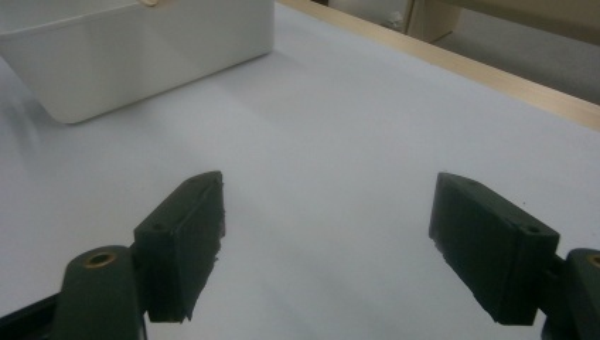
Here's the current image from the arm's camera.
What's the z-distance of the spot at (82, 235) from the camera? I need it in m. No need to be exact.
0.22 m.
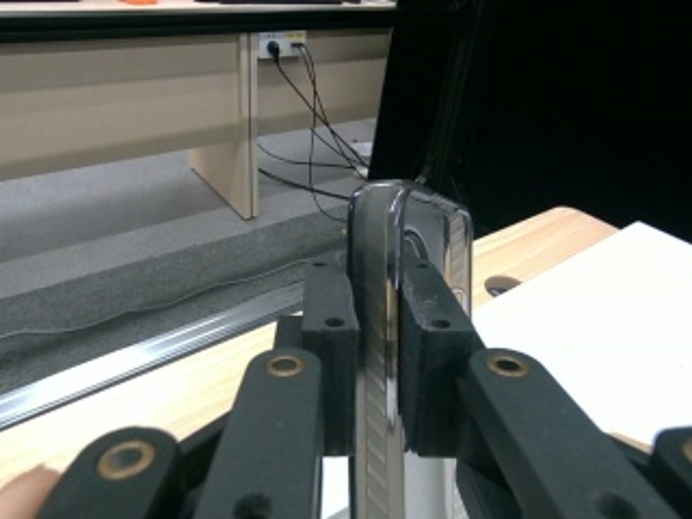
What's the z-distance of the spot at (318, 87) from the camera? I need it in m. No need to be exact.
1.65 m.
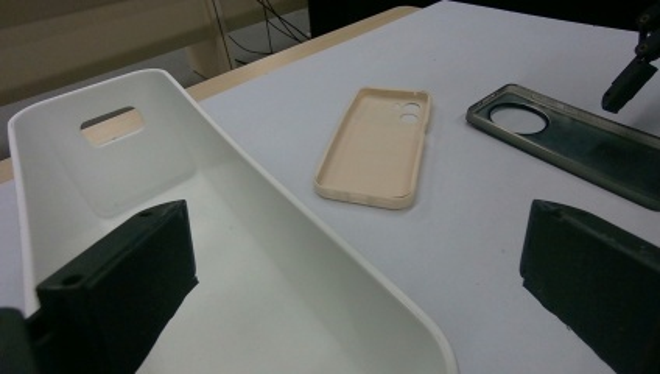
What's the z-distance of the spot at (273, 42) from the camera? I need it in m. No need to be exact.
2.11 m.
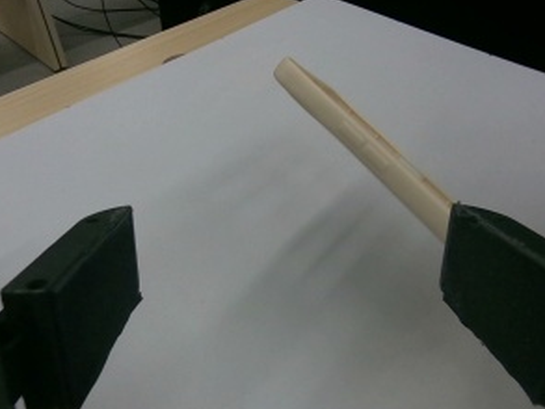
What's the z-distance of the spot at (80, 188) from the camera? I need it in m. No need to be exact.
0.30 m.
